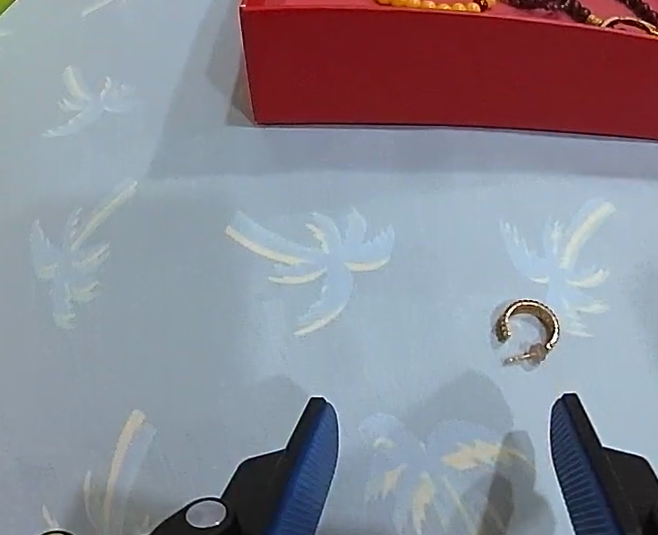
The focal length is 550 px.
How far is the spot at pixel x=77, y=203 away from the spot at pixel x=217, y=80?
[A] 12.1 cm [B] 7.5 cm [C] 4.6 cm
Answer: B
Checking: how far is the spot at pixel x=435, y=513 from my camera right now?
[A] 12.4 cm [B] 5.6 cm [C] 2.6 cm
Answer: A
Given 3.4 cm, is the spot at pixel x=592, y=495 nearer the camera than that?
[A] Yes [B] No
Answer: B
